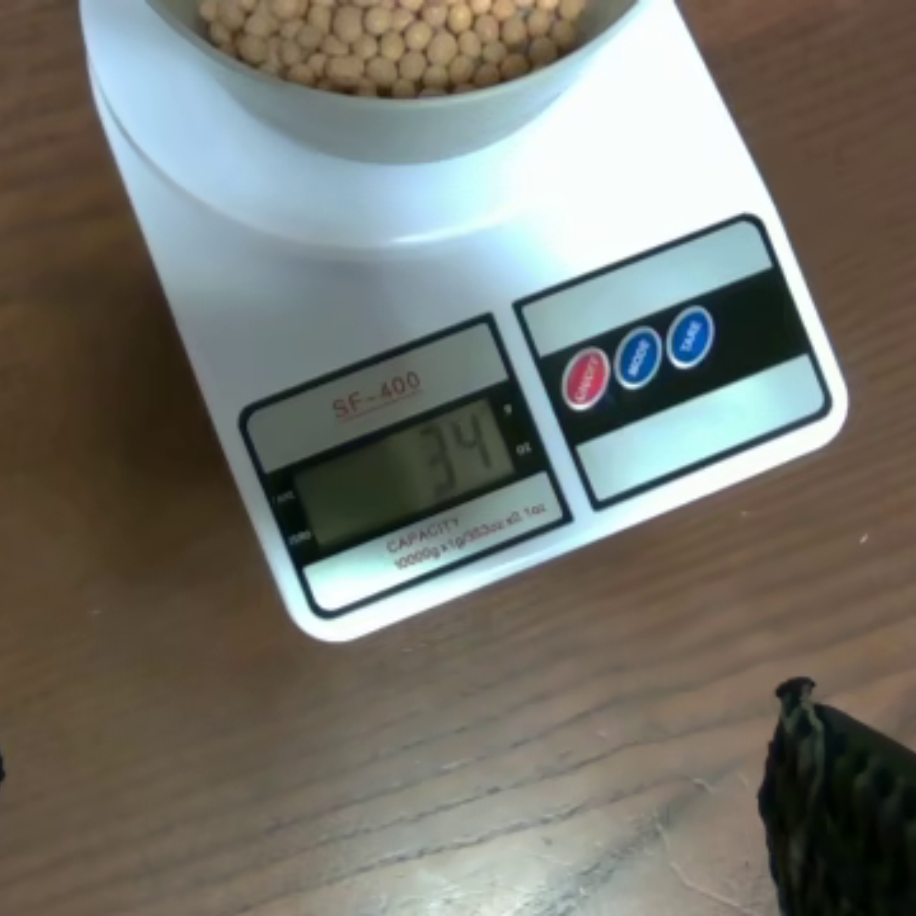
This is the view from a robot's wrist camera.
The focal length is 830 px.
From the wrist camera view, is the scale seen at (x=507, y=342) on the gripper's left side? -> no
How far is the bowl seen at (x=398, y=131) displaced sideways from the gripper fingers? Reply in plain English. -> About 0.3cm to the right, I think.
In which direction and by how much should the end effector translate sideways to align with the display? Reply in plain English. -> 1.4cm to the right, roughly.
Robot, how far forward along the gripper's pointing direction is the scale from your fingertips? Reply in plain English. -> Close to 12.8cm.
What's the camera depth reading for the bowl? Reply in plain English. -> 17.1cm.
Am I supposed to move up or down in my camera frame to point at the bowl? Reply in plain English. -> Up from the camera's view.
